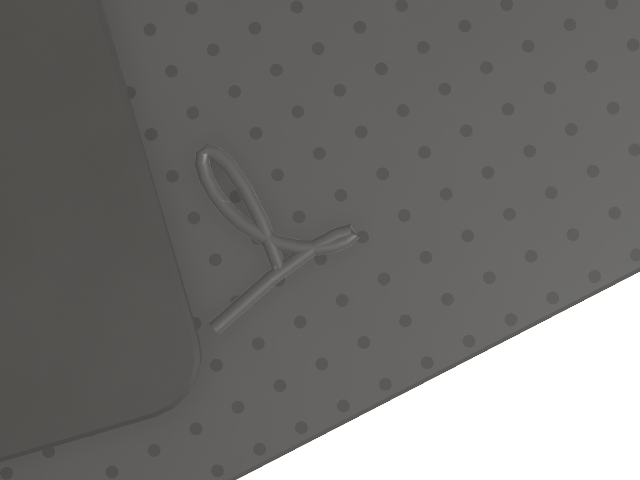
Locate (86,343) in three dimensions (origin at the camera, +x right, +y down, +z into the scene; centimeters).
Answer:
(-9.5, 4.2, 44.0)

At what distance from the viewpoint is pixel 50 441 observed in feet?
1.441

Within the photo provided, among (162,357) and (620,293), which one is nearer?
(162,357)

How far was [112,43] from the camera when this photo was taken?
44.5 cm

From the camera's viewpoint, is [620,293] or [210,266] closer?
[210,266]

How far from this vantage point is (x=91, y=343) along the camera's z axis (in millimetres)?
440

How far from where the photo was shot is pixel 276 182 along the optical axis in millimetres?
450

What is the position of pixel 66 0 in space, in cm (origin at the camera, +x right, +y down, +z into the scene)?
(-10.4, -9.8, 44.1)

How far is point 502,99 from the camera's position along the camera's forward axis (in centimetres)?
45.1

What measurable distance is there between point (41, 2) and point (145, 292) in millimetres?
126

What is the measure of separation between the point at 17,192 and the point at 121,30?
8.0 cm

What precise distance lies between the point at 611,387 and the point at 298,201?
91.7 cm

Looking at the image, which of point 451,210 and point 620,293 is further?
point 620,293

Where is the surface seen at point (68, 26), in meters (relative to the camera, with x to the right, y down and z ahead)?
(-0.103, -0.088, 0.441)

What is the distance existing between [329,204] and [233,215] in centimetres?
4.0

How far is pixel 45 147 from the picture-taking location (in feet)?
1.445

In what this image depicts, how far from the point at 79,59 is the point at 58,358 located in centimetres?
12.3

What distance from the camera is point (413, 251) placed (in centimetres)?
45.0

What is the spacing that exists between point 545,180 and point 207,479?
0.189 m

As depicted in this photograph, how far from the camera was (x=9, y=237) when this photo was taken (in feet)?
1.444

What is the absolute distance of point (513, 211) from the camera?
0.450 metres
